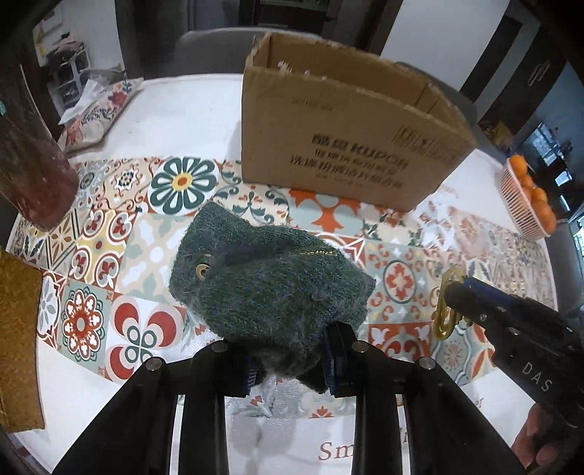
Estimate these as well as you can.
Input: Give the depth of the point at (374, 172) relative to the camera.
Output: ~22.4 cm
Input: Between the point at (381, 109) and the point at (370, 401), what's closest to the camera?
Output: The point at (370, 401)
Input: 20 cm — is the point at (236, 223) closer than that to the camera? True or false?
Output: True
